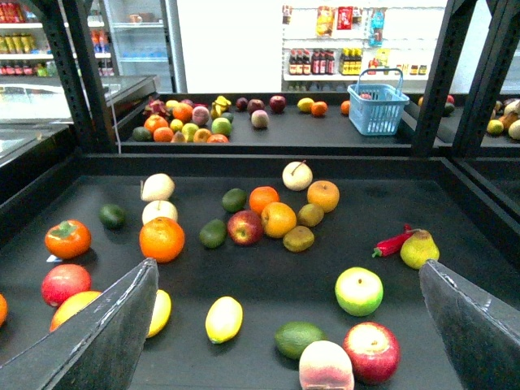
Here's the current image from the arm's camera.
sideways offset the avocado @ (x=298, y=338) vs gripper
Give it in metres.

0.051 metres to the right.

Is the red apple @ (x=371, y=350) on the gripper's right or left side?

Right.

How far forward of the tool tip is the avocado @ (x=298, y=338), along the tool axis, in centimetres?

24.8 centimetres.

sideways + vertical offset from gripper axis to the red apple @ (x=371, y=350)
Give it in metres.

0.150 metres to the right; 0.347 metres down.

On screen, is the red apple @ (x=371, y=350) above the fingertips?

No.

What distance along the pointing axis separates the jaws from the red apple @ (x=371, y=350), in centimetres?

21.2 centimetres.

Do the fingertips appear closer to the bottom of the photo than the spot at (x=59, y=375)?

No.

